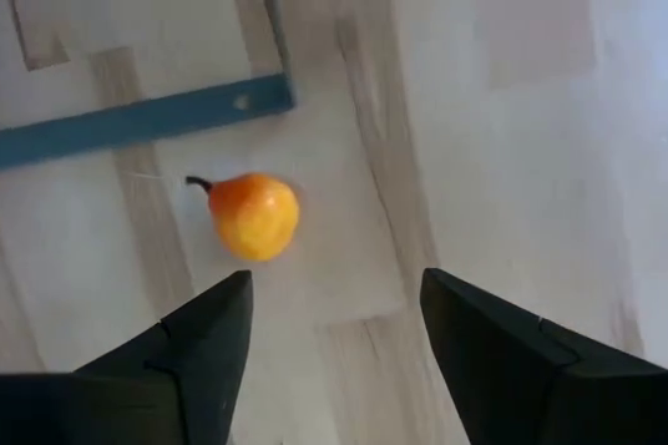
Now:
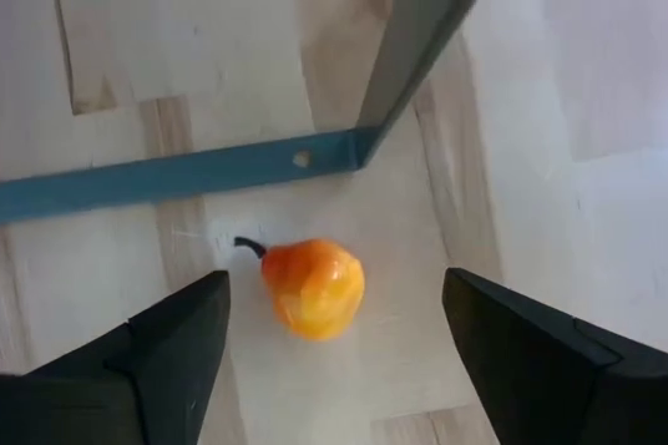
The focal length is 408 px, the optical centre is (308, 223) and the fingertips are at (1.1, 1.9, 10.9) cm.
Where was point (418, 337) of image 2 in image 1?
[351, 254]
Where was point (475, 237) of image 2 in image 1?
[398, 164]
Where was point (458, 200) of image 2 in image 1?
[382, 131]
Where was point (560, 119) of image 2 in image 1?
[472, 52]
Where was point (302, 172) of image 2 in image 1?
[242, 114]
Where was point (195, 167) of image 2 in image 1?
[146, 115]
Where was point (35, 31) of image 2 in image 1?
out of view
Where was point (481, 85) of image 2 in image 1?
[401, 20]
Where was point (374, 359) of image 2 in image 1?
[315, 276]
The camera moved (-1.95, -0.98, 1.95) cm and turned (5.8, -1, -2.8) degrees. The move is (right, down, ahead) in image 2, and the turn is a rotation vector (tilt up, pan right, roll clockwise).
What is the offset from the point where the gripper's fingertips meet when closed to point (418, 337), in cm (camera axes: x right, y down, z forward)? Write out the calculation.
In image 1: (351, 254)
Lens distortion: small
Without the rotation = (351, 254) rotated by (-5.8, 1, 2.8) degrees = (356, 298)
Parallax in x = 356 - 418 = -62 px
Pixels from centre = 356 - 308 = 48 px
Depth = (focal length * move right - pixels from centre * move ahead) / parallax = (408 * (-1.95) - 48 * 1.95) / (-62) = (-795.6 - 93.6) / (-62) = -889.2 / (-62) = 14.3 cm
Right of the camera = (x - centre x) * depth / focal length = (418 - 308) * 14.3 / 408 = 3.9 cm
Down from the camera = (y - centre y) * depth / focal length = (337 - 223) * 14.3 / 408 = 4.0 cm
Offset = (right, down, depth) - fingertips = (3.9, 4.0, 14.3) - (1.1, 1.9, 10.9) = (2.8, 2.1, 3.4) cm
Would closing now pinch that exact spot? no
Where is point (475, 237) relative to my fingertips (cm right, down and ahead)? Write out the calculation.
In image 1: (398, 164)
Lens distortion: small
Without the rotation = (398, 164) rotated by (-5.8, 1, 2.8) degrees = (406, 210)
Parallax in x = 406 - 475 = -69 px
Pixels from centre = 406 - 308 = 98 px
Depth = (focal length * move right - pixels from centre * move ahead) / parallax = (408 * (-1.95) - 98 * 1.95) / (-69) = (-795.6 - 191.1) / (-69) = -986.7 / (-69) = 14.3 cm
Right of the camera = (x - centre x) * depth / focal length = (475 - 308) * 14.3 / 408 = 5.9 cm
Down from the camera = (y - centre y) * depth / focal length = (237 - 223) * 14.3 / 408 = 0.5 cm
Offset = (right, down, depth) - fingertips = (5.9, 0.5, 14.3) - (1.1, 1.9, 10.9) = (4.8, -1.4, 3.4) cm
Would closing now pinch that exact spot? no
